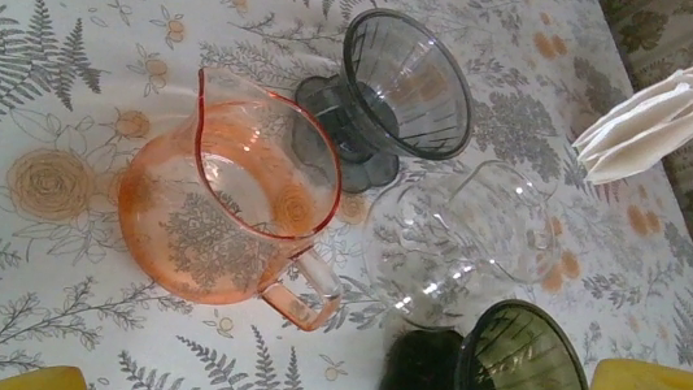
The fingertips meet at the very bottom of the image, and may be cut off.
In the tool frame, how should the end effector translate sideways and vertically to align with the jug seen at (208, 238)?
7.0cm to the left, 7.1cm down.

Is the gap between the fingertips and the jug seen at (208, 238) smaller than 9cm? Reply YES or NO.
NO.

